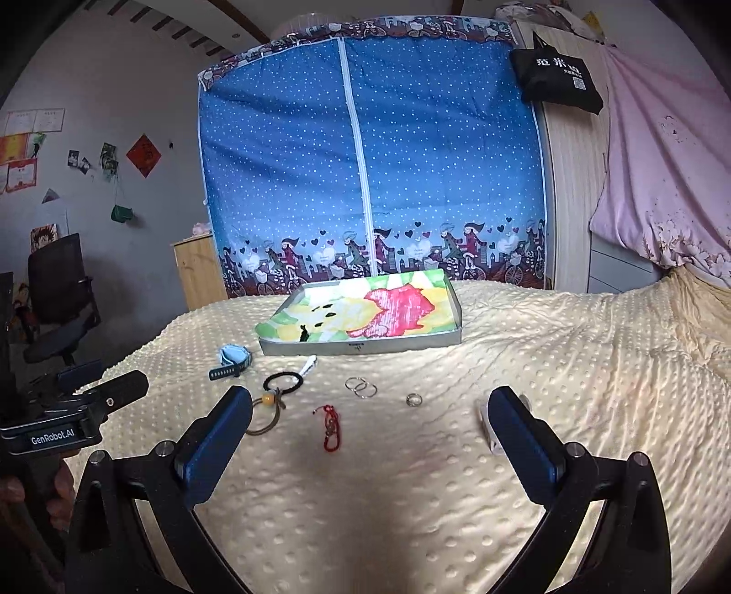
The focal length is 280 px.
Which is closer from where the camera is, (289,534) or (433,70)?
(289,534)

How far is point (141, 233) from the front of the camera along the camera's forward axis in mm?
1745

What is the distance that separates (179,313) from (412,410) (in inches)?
103.86

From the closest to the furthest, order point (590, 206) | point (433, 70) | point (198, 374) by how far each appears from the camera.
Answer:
point (198, 374) < point (433, 70) < point (590, 206)

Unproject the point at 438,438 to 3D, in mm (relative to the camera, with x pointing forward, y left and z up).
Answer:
(270, -75, -138)

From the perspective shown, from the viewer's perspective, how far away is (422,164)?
0.952 m

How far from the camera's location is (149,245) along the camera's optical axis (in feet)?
6.031

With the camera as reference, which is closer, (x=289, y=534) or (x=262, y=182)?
(x=289, y=534)

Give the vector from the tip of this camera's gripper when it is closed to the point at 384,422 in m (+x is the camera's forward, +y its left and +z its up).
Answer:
(0.173, -0.018, -0.094)

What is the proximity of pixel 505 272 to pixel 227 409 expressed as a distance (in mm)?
1143

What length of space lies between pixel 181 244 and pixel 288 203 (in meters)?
0.882

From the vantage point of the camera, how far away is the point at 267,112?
0.962 metres

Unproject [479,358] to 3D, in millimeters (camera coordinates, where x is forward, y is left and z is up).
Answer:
(374, -160, -72)

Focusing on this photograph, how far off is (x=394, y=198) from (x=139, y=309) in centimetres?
217.4

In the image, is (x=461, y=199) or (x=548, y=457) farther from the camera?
(x=461, y=199)

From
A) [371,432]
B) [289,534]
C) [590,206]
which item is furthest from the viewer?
[590,206]

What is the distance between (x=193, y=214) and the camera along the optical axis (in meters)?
2.252

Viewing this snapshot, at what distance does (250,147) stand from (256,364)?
104.6cm

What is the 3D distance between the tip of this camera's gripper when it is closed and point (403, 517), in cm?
15.9

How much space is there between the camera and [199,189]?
226.7 centimetres

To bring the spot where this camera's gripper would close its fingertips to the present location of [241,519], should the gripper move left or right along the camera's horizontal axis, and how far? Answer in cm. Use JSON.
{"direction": "left", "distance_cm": 11.9}

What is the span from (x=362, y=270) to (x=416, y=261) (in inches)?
8.46

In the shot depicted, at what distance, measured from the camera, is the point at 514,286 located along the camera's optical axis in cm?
57.9

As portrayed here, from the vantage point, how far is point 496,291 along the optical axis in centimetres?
55.9

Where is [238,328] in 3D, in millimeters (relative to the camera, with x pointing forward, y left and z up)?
(577, 286, -46)

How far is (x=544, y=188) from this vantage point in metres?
0.948

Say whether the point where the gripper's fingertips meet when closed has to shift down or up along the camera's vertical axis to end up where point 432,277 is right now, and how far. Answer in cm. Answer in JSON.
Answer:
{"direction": "up", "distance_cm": 10.5}
